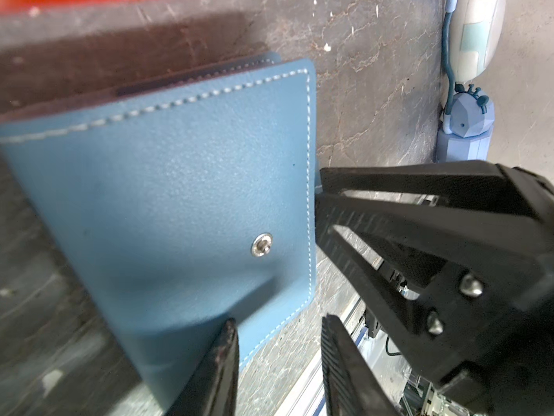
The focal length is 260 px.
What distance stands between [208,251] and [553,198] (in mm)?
137

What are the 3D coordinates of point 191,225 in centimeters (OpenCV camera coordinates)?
(-2.3, 0.4, 7.2)

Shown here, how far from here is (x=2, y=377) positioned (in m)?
0.07

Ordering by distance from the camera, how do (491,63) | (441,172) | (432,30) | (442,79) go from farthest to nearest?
(491,63) > (442,79) > (432,30) > (441,172)

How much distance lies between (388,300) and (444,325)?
20mm

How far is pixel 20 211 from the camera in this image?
5.8 cm

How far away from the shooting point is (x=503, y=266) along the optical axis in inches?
3.08

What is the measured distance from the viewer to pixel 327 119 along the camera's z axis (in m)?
0.14

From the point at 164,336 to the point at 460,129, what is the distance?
38.0cm

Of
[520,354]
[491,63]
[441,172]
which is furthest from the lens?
[491,63]

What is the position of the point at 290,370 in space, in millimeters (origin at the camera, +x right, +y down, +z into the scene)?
(9, 97, 180)

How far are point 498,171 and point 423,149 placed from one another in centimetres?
22.5

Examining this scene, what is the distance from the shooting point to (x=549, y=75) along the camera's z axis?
1.272 feet

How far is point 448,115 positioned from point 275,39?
1.050 feet

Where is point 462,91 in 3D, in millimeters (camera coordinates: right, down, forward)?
(230, -136, 312)

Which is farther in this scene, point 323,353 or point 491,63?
point 491,63

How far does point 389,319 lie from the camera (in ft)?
0.36

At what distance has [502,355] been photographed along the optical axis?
8.9cm

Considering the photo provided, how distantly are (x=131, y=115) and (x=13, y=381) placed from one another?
66 mm

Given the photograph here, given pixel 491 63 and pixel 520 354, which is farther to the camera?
pixel 491 63

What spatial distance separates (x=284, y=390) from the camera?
0.18 meters

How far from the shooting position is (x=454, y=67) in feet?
0.93
